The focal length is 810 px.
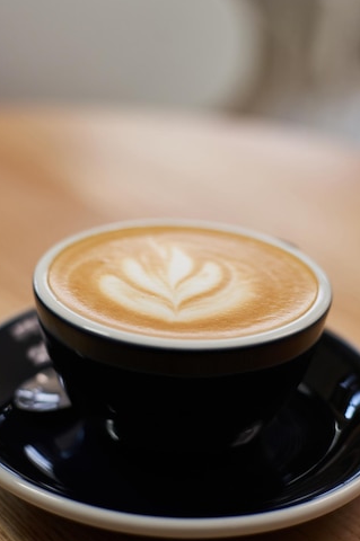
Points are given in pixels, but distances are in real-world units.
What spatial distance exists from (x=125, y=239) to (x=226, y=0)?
1058mm

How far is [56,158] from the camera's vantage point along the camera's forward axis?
82 cm

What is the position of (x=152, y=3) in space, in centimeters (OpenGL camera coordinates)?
(-5, 46, -141)

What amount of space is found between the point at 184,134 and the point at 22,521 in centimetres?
63

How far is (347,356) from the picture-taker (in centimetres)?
45

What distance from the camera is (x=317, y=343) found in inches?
14.7

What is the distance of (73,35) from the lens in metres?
1.44

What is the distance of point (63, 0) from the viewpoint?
1420 mm

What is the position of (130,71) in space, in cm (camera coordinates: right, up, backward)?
(-9, 36, -146)

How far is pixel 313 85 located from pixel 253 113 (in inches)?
6.8

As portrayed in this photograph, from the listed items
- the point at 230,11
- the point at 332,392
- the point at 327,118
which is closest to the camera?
the point at 332,392

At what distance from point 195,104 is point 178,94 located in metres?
0.04

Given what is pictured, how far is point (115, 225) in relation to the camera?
0.45 meters

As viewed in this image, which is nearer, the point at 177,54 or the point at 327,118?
the point at 177,54

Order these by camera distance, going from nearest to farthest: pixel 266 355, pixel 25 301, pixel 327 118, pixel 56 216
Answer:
1. pixel 266 355
2. pixel 25 301
3. pixel 56 216
4. pixel 327 118

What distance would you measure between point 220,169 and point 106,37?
0.73m

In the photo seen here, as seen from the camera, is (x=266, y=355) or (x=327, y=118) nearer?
(x=266, y=355)

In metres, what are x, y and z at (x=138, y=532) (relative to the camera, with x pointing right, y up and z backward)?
(-0.02, -0.10, -0.30)

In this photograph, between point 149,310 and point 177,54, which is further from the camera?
point 177,54

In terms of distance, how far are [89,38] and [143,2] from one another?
12 cm

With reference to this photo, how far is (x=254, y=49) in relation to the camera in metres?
1.52

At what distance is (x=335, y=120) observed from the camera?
1.84m

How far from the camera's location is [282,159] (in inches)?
33.3
